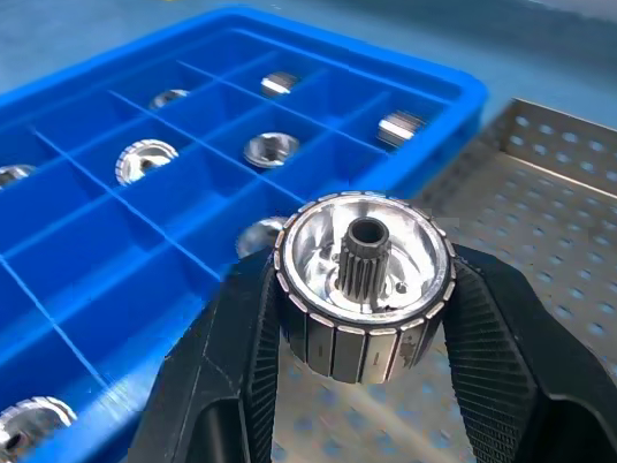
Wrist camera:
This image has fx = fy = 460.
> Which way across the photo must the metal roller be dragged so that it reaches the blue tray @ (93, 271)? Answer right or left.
left
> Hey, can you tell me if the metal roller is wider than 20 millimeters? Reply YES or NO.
YES
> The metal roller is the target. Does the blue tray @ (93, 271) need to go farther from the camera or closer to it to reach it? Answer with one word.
closer
